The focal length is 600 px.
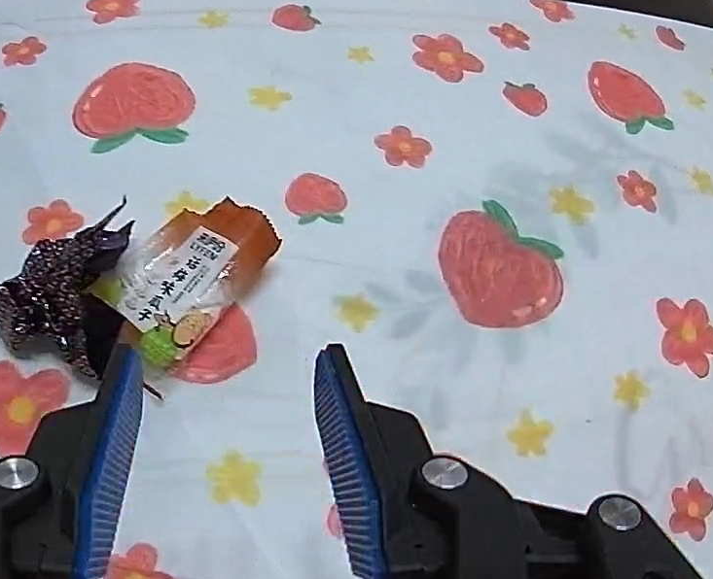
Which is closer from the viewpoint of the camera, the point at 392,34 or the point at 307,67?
the point at 307,67

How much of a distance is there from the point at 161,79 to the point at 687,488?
0.407 meters

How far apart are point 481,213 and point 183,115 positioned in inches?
7.49

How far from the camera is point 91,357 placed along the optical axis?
0.773 feet

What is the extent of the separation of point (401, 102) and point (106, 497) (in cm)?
33.9

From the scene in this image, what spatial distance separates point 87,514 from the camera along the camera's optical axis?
7.5cm

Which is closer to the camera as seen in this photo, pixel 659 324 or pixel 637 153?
pixel 659 324

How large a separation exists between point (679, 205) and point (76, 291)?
1.270ft

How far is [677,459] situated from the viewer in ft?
0.964

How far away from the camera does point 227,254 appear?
26.9 cm

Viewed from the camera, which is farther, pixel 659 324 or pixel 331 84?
pixel 331 84

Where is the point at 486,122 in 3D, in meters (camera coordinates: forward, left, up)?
(0.385, -0.090, 0.108)

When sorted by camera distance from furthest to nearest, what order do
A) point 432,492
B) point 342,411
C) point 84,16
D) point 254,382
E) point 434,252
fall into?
point 84,16, point 434,252, point 254,382, point 342,411, point 432,492

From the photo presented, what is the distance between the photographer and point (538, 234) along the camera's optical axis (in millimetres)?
348

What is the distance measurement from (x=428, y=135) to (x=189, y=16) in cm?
19.5

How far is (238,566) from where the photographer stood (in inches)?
9.24

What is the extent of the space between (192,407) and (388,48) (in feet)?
0.934

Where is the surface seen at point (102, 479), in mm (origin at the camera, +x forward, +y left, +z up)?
(84, 38, -31)

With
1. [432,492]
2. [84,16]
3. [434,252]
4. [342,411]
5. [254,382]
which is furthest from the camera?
[84,16]

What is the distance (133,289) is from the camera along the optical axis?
266mm

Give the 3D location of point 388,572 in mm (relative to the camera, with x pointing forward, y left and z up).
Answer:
(74, -6, -38)

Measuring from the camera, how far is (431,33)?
0.423 metres

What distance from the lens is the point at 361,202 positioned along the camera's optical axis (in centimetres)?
33.5
